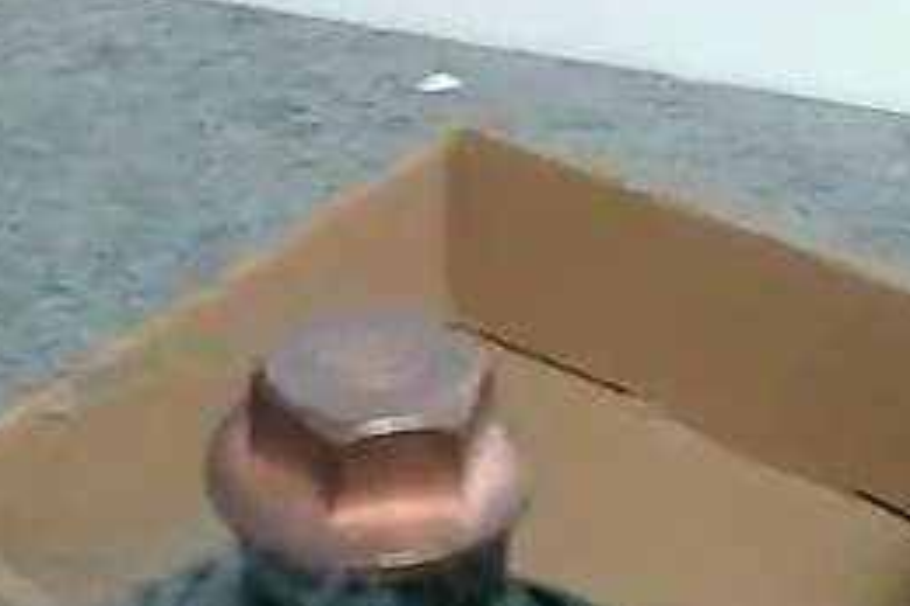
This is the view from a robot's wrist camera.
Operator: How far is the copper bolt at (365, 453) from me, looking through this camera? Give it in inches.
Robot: Approximately 3.5 in.
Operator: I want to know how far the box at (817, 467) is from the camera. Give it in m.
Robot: The depth is 0.317 m.
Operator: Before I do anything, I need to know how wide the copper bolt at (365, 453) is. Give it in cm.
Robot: roughly 1.8 cm
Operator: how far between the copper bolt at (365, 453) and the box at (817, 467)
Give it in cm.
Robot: About 24.1 cm.
